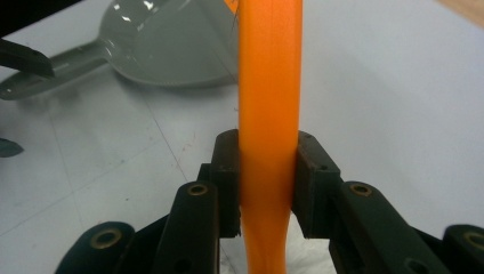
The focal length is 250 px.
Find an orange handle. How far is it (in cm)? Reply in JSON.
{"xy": [269, 17], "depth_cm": 8.1}
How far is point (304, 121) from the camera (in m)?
0.210
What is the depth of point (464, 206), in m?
0.169
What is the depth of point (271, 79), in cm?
8.4
